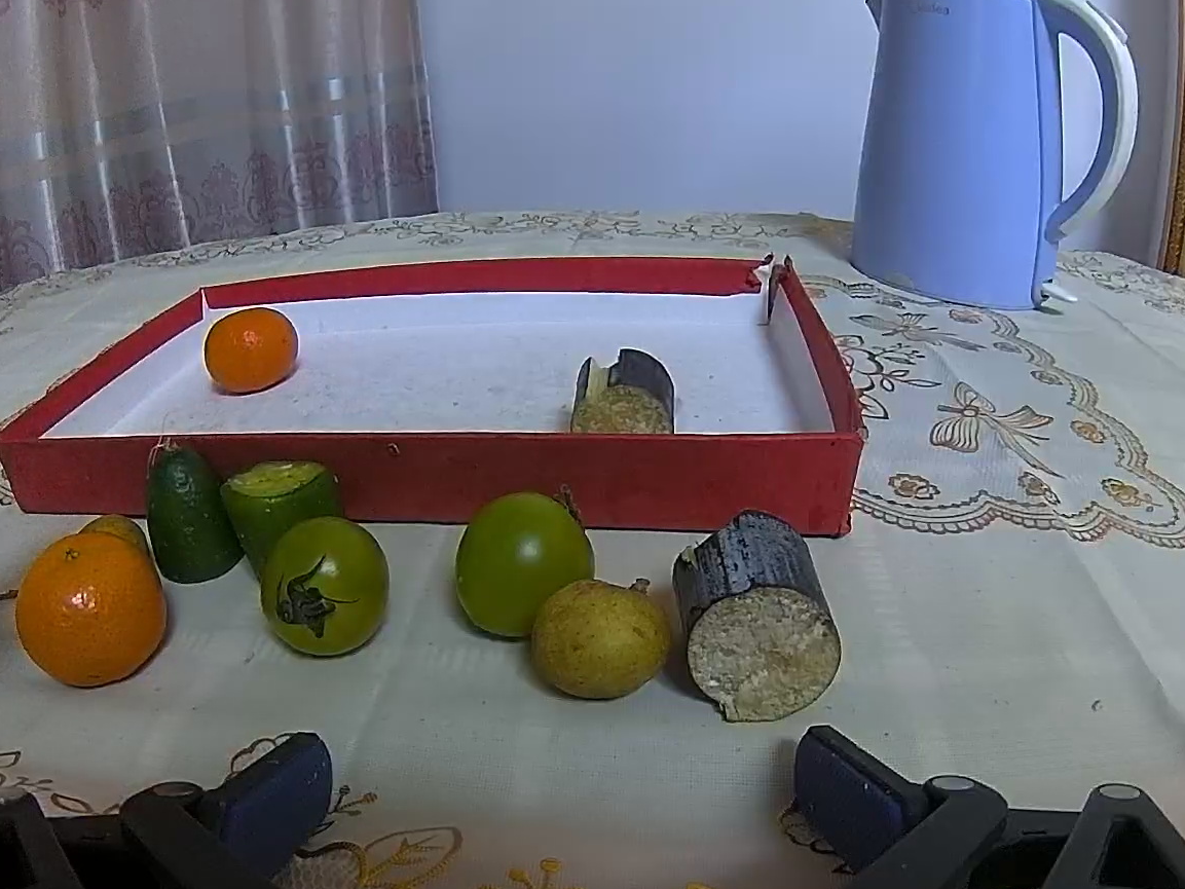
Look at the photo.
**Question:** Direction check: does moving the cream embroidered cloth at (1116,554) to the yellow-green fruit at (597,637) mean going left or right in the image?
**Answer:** Left

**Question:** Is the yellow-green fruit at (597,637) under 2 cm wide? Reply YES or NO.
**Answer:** NO

